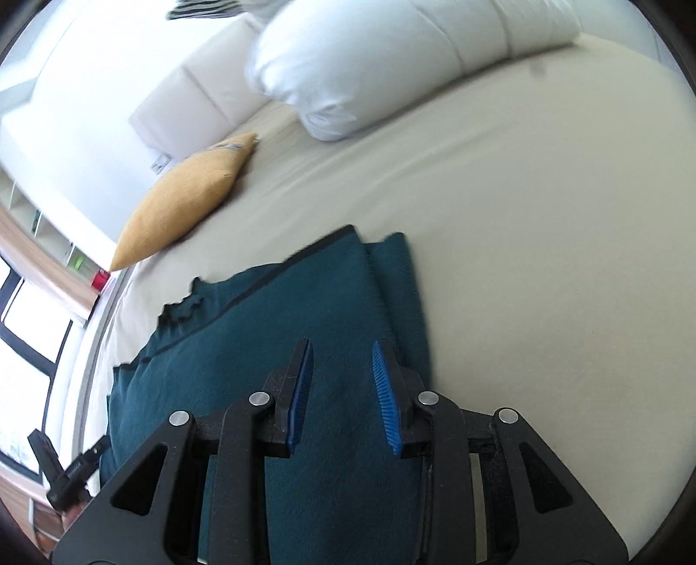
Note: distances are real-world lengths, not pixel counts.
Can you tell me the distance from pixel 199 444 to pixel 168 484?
20 millimetres

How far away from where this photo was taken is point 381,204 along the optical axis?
279 mm

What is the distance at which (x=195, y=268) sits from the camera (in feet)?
1.531

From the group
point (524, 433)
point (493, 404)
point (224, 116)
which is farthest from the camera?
point (224, 116)

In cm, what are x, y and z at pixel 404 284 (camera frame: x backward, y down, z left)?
(-20.2, -0.7, -4.5)

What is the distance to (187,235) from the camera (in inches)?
24.84

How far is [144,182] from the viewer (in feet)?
5.792

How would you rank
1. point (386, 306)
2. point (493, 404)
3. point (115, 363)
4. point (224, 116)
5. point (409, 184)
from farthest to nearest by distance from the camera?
point (224, 116) > point (115, 363) > point (409, 184) > point (386, 306) > point (493, 404)

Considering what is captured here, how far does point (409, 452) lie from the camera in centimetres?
6.7

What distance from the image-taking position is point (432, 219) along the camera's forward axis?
0.765 ft

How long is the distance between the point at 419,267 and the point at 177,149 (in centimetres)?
215.1

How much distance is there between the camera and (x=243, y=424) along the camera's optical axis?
2.63 inches

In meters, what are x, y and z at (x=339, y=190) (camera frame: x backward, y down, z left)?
(-0.336, -0.133, 0.005)

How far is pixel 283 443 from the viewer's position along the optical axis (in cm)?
6.7

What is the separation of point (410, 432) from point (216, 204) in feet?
2.156

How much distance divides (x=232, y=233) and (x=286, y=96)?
25.3cm

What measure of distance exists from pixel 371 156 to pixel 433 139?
0.297ft

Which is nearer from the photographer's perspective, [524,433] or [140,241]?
[524,433]

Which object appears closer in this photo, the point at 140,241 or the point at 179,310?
the point at 179,310

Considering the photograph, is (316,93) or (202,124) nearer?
(316,93)

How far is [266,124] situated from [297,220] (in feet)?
3.221

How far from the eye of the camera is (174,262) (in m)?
0.567

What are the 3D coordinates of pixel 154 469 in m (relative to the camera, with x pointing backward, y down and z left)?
(-0.049, 0.047, 0.051)
